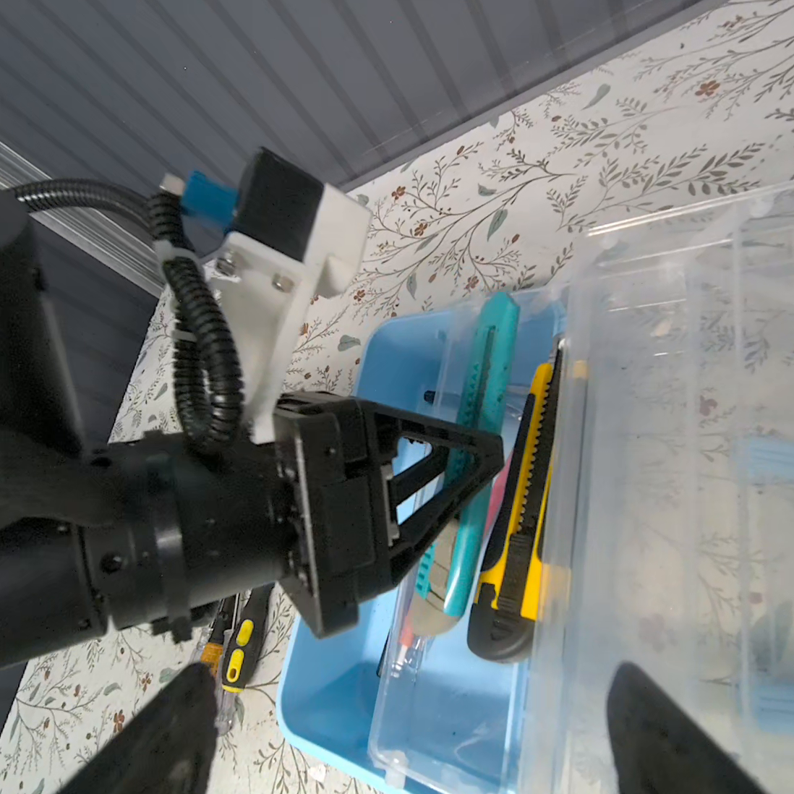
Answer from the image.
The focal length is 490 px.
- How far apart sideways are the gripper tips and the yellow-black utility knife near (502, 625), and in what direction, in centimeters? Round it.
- 4 centimeters right
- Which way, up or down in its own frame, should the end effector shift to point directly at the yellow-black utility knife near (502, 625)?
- down
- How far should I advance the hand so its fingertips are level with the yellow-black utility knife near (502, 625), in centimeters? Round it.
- 9 centimeters
